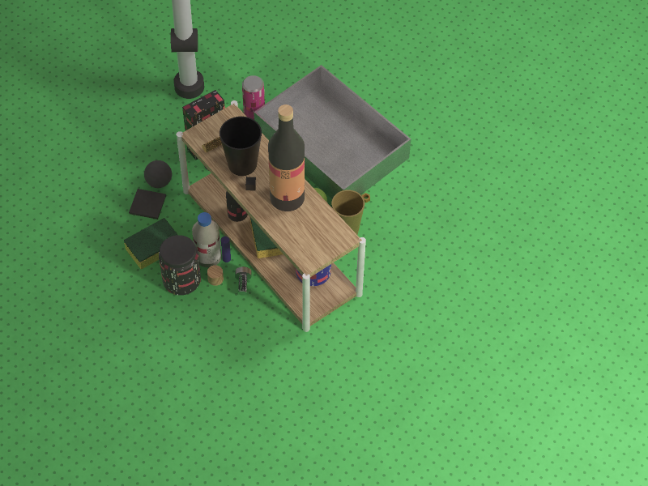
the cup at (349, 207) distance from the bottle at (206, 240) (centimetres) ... 35
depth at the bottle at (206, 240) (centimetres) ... 312
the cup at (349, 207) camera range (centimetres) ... 324
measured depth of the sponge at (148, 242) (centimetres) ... 321
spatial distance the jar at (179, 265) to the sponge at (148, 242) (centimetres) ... 17
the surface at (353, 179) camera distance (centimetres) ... 336
